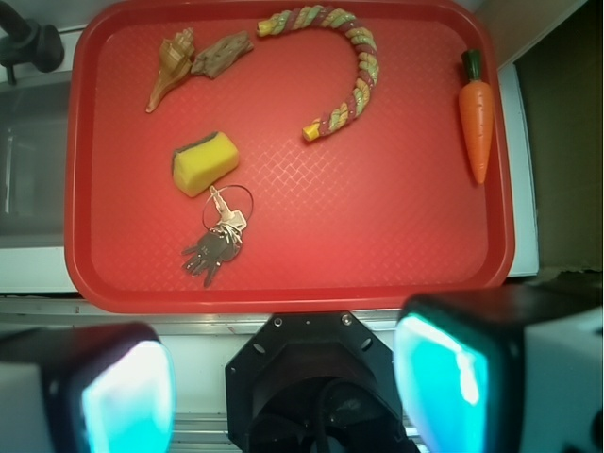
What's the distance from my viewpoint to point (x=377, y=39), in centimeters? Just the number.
30.1
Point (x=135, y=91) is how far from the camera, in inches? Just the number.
11.5
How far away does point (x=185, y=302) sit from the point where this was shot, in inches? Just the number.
10.5
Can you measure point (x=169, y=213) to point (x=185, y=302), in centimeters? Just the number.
8.2
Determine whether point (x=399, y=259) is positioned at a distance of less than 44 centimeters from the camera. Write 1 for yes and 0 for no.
1
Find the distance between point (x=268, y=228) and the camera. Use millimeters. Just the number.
287
